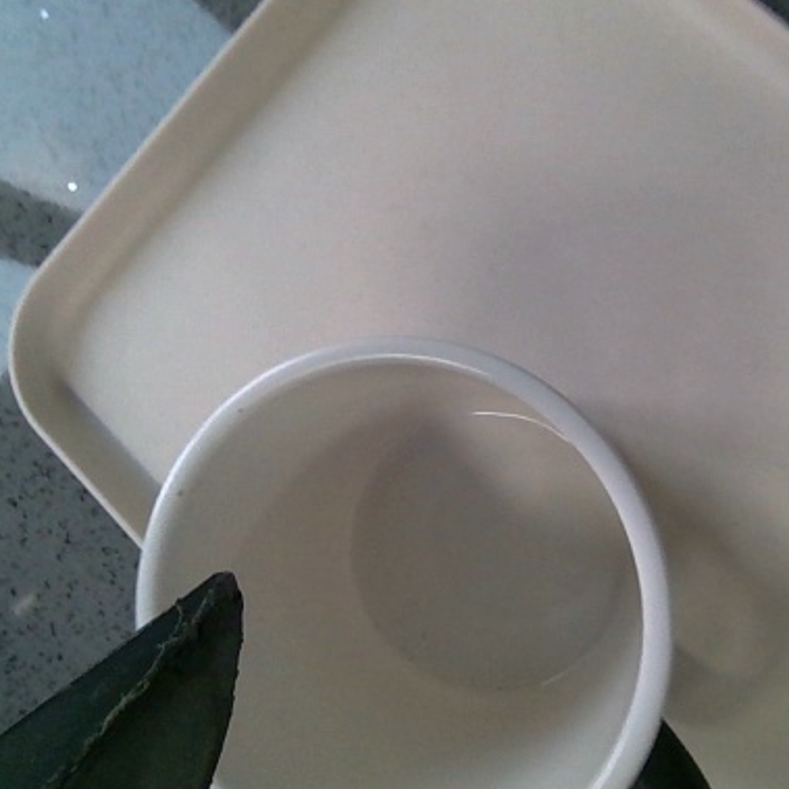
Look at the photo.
* **gripper approach distance the mug:** 9.4 centimeters
* **side shift to align with the mug:** left: 2.8 centimeters
